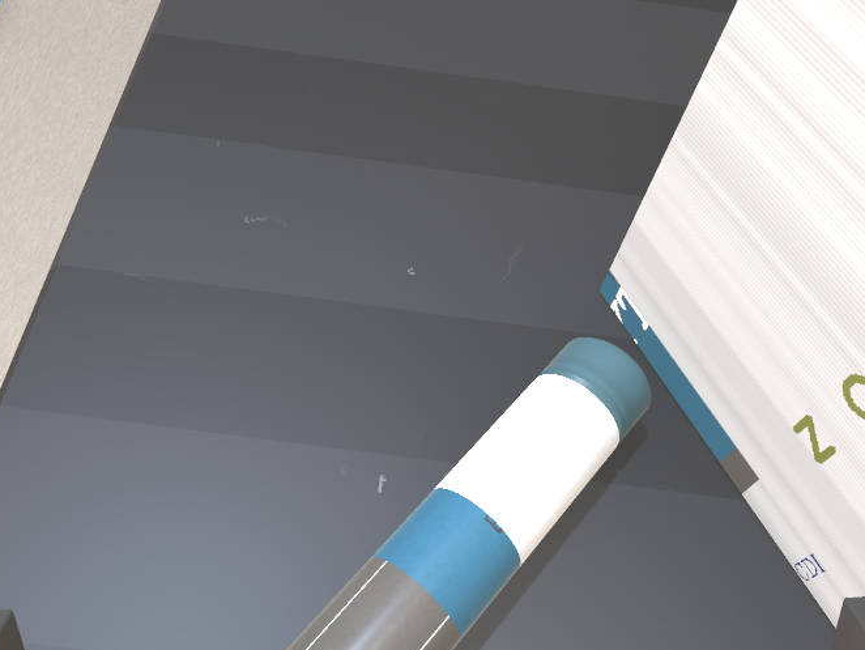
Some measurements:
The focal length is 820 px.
[request] Say the depth of the marker. In metres, please. Format: JSON
[reply] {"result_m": 0.101}
[request] How far must the fingertips go to be at the spot at (600, 555), in metres? Format: JSON
[reply] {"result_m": 0.042}
[request] Compute the lateral displacement of the marker from the center of the fingertips. In metres, please. Format: JSON Use signs: + is right.
[reply] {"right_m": 0.005}
[request] fingertips—the spot at (148, 478) distance, in metres? Format: JSON
[reply] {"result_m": 0.053}
